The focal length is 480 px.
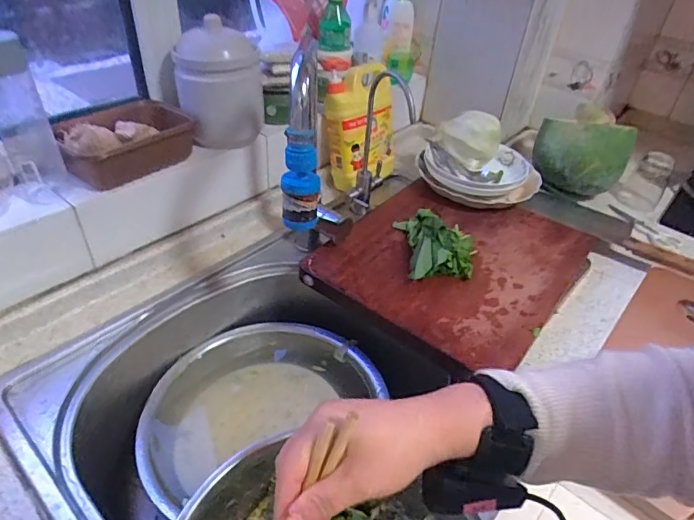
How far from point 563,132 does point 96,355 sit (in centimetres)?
88.9

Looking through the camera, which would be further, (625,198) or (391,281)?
(625,198)

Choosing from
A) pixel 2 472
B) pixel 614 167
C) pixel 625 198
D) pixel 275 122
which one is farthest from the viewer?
pixel 625 198

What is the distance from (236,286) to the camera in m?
0.759

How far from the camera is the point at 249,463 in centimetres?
41.0

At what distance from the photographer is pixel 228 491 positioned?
41.1cm

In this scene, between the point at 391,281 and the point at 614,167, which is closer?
the point at 391,281

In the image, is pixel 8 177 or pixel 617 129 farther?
pixel 617 129

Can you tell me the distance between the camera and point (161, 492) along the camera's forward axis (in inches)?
22.74

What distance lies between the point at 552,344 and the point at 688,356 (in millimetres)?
380

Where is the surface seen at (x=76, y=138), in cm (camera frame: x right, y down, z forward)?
(-35.3, -15.9, 62.1)

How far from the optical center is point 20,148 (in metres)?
0.578

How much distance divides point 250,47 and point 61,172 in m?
0.317

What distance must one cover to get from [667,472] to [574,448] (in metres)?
0.056

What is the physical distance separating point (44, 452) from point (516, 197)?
0.828 meters

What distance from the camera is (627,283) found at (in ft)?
2.656

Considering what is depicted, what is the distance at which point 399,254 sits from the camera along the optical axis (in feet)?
2.474

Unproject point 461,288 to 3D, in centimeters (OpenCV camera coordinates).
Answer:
(17.2, 4.2, 71.3)

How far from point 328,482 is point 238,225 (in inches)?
23.17

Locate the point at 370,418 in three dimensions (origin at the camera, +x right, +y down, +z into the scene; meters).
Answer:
(0.015, 0.100, 0.299)

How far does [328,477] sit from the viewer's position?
0.952ft

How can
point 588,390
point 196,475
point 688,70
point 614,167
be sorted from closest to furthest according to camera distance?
point 588,390
point 196,475
point 614,167
point 688,70

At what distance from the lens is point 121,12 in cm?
65.2
